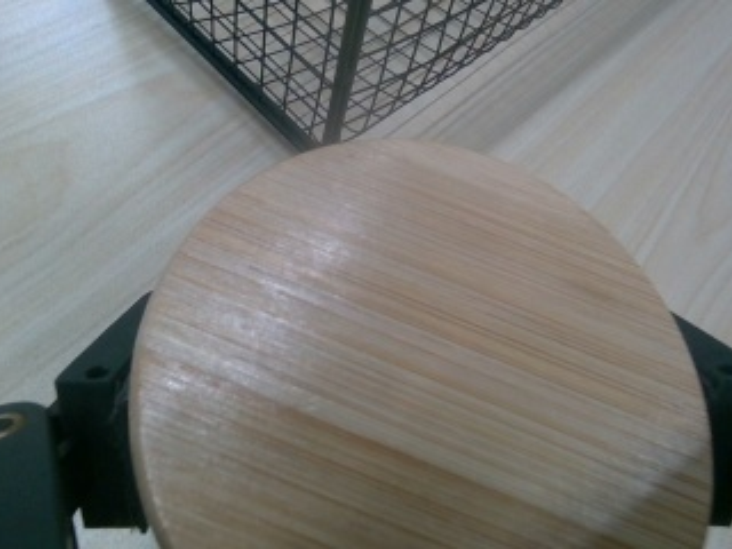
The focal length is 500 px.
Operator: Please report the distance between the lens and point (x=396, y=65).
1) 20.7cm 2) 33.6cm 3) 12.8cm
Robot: 1) 20.7cm
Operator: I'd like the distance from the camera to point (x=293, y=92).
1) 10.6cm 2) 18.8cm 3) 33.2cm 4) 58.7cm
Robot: 2) 18.8cm
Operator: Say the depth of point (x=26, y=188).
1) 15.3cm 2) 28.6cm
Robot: 1) 15.3cm
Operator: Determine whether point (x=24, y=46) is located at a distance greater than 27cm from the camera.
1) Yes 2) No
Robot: 2) No
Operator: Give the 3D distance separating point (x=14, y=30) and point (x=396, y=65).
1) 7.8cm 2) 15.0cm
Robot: 2) 15.0cm
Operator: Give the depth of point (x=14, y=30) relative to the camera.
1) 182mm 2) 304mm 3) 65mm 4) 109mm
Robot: 1) 182mm
